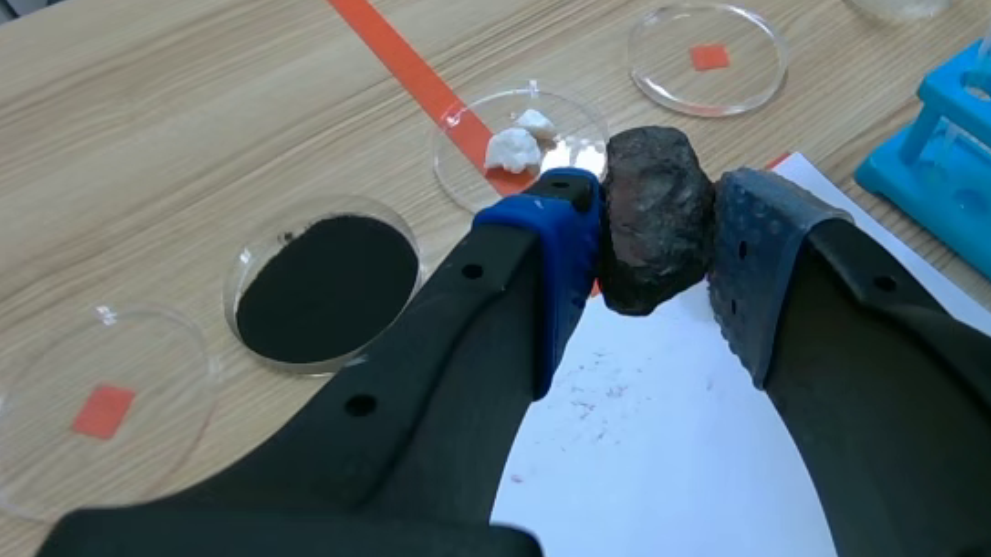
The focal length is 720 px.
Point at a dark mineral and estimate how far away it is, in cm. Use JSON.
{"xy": [661, 196], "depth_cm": 14.5}
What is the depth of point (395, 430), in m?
0.07
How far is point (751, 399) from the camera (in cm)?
29.1
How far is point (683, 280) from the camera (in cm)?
14.8
